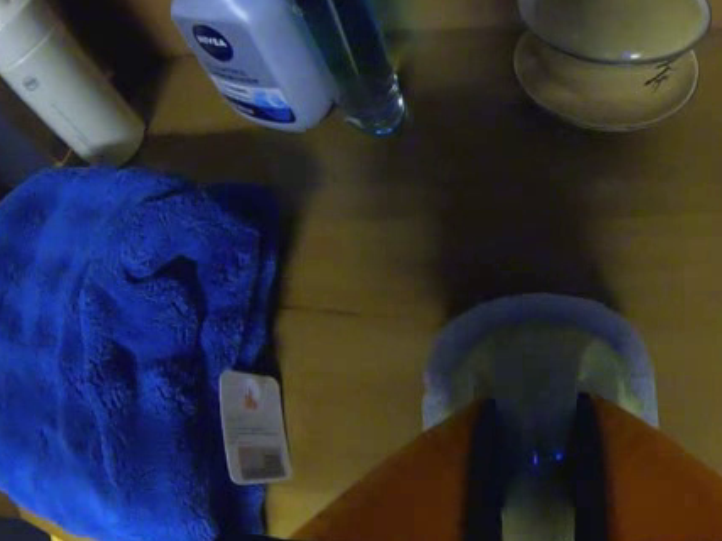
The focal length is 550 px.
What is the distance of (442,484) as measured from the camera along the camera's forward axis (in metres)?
0.106

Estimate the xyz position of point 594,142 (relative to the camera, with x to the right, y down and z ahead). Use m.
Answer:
(0.107, -0.067, 0.233)

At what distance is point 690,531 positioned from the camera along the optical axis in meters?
0.074

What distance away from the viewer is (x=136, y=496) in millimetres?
158

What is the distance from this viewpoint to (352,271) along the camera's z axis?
243 mm

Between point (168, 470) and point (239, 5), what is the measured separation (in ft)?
0.634

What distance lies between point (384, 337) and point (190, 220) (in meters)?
0.093

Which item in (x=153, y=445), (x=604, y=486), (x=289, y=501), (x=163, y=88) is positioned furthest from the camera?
(x=163, y=88)

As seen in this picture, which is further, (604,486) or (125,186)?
(125,186)

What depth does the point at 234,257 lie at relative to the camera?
197 millimetres

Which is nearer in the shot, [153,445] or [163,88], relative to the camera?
[153,445]

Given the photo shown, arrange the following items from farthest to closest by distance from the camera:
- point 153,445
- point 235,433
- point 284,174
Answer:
point 284,174, point 235,433, point 153,445

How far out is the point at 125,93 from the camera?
34.8 cm

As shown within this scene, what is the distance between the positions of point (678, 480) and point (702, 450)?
0.103 meters

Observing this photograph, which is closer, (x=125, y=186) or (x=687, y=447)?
(x=687, y=447)

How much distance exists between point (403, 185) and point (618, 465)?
18.2 cm

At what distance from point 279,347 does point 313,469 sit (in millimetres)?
60

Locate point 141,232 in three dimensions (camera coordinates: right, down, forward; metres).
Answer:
(-0.078, -0.012, 0.182)

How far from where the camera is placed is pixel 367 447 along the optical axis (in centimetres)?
21.0

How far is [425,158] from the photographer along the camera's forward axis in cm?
25.7

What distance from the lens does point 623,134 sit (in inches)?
9.08

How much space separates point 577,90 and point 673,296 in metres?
0.112

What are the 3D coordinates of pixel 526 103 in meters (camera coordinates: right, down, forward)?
(0.080, -0.095, 0.254)
